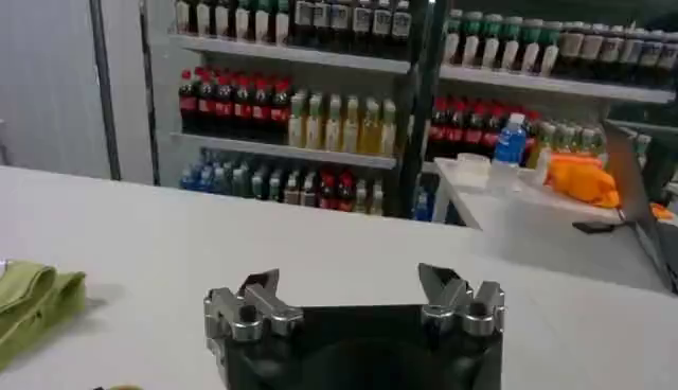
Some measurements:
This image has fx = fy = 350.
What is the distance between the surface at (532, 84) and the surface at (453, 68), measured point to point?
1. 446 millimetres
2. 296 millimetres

2. 296 millimetres

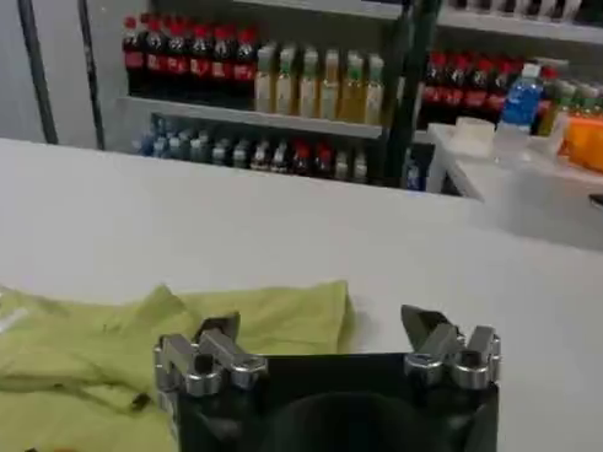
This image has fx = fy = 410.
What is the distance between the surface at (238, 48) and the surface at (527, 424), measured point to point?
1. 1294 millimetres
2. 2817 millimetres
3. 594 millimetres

1. 1294 millimetres

